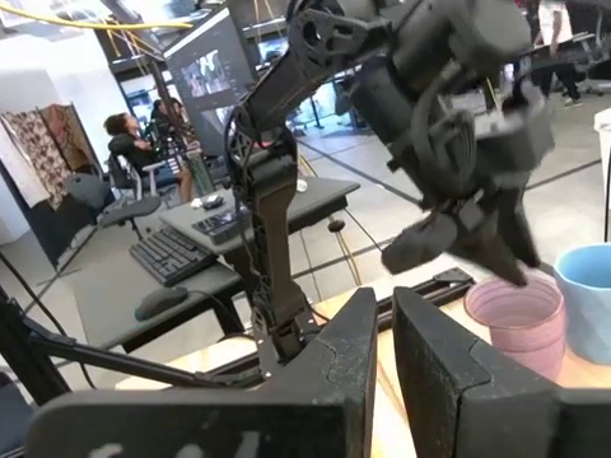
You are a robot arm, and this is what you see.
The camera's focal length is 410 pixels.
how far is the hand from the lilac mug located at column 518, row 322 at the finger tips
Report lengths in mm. roughly 313 mm
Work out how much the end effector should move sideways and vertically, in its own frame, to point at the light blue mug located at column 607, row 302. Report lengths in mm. 226 mm to the right and 135 mm down
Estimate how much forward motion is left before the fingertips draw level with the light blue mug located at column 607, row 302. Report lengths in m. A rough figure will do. roughly 0.23 m
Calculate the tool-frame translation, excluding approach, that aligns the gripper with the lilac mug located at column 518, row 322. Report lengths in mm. 147 mm to the right and 156 mm down
